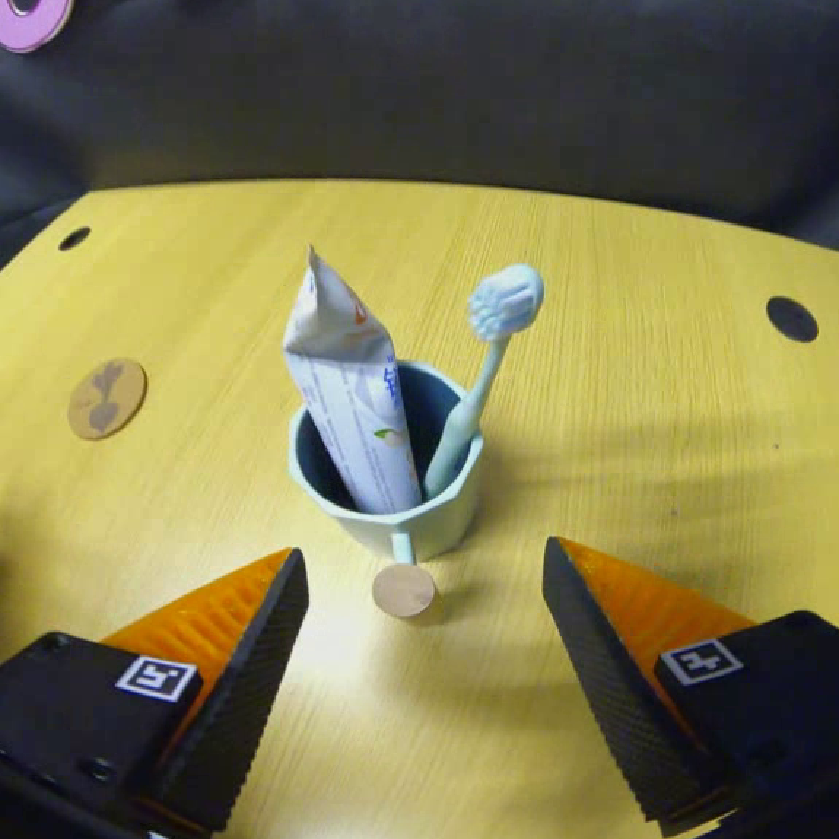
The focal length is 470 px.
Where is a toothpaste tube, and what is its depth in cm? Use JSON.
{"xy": [339, 346], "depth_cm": 16.6}
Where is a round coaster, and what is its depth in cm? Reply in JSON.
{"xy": [105, 397], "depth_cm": 32.0}
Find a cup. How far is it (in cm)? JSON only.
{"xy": [410, 536], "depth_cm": 16.2}
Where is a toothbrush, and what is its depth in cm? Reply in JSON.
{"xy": [508, 298], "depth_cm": 10.8}
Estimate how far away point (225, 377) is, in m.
0.322
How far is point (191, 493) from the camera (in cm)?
26.0
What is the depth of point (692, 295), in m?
0.332
